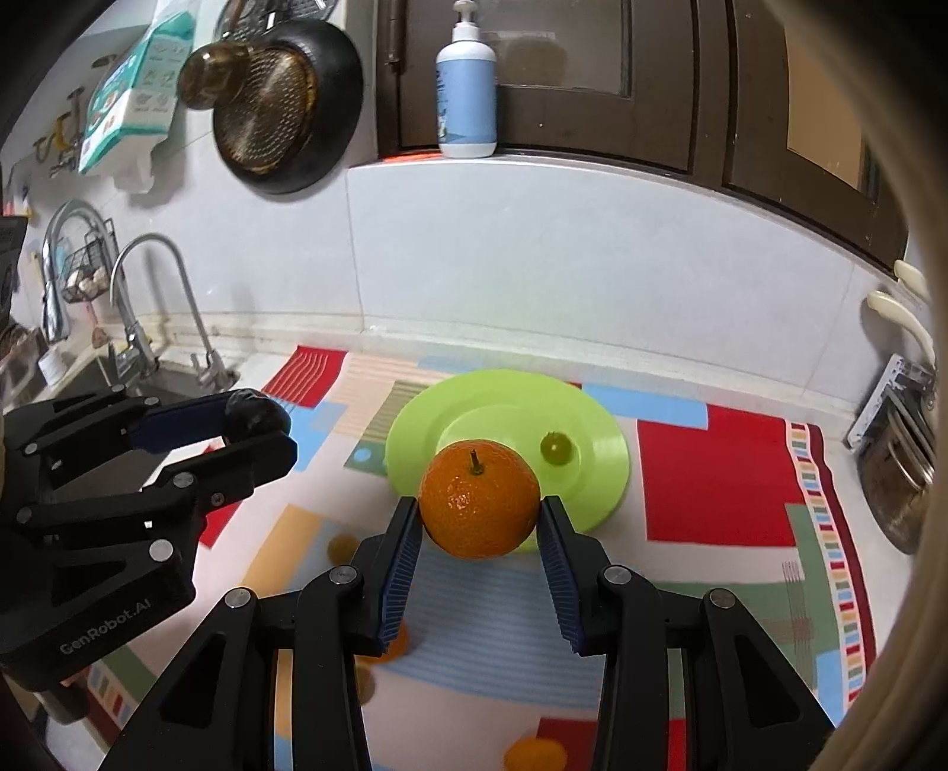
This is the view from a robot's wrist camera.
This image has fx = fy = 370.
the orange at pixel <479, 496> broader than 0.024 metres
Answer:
yes
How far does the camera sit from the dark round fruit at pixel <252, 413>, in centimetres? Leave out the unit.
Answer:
12
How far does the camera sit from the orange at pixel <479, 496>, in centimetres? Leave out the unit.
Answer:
11
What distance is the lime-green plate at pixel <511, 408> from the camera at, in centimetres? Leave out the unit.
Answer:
38
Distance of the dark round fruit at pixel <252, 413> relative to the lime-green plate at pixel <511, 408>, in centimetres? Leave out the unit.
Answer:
29
